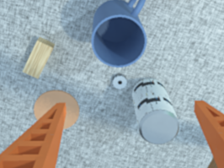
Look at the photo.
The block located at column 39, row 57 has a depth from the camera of 55 centimetres.
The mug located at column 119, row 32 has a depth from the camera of 55 centimetres.
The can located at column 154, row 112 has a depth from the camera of 49 centimetres.
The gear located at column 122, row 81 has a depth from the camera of 59 centimetres.
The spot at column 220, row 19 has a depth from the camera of 55 centimetres.
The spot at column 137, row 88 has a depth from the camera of 58 centimetres.
